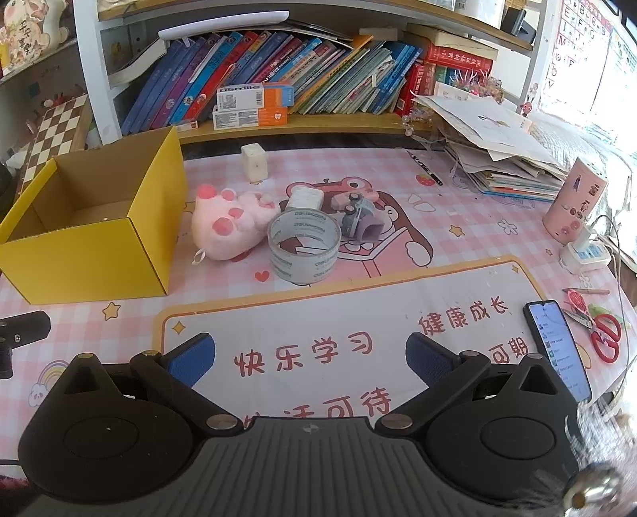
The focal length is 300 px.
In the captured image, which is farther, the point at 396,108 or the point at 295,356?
the point at 396,108

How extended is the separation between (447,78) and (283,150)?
0.482m

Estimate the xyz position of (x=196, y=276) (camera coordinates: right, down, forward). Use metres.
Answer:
(-0.134, 0.014, 0.336)

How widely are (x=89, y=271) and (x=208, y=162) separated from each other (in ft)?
1.063

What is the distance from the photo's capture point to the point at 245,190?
45.3 cm

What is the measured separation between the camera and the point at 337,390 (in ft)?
0.848

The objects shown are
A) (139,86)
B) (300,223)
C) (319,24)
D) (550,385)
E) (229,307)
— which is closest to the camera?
(550,385)

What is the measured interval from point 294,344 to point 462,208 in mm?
370

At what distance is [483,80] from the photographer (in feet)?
1.782

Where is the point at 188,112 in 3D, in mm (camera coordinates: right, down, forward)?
(-249, -317, 522)

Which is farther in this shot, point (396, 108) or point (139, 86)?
point (396, 108)

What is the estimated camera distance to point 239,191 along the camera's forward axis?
45.0 centimetres

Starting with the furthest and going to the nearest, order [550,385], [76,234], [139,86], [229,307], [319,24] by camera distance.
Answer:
[319,24] > [139,86] > [229,307] > [76,234] > [550,385]

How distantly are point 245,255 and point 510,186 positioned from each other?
0.517 m

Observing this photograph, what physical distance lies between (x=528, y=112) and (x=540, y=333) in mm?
606

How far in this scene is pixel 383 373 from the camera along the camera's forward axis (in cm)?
27.0

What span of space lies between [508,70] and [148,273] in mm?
882

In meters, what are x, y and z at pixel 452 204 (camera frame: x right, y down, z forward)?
(0.247, -0.105, 0.463)

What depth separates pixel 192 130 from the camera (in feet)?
1.712

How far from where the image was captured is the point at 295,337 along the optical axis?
29.3 cm

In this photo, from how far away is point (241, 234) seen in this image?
319mm

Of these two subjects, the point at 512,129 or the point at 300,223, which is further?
the point at 512,129

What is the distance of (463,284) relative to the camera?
1.138 feet
